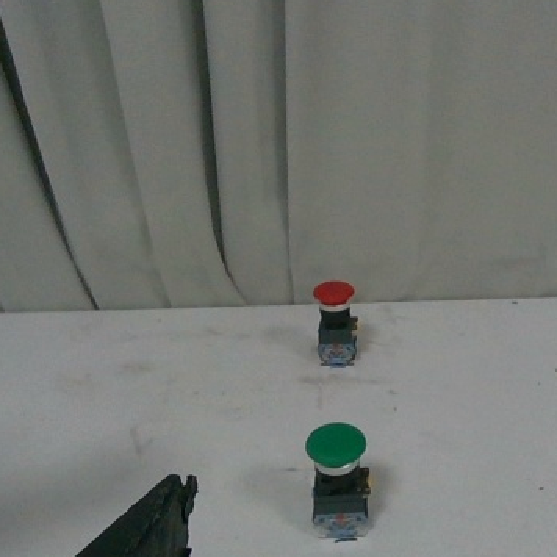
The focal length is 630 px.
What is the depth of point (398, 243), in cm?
65.5
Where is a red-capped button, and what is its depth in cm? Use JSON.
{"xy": [334, 291], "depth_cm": 57.3}
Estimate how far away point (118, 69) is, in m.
0.536
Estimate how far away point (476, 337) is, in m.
0.637
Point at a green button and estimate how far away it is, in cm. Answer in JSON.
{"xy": [334, 446], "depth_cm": 38.7}
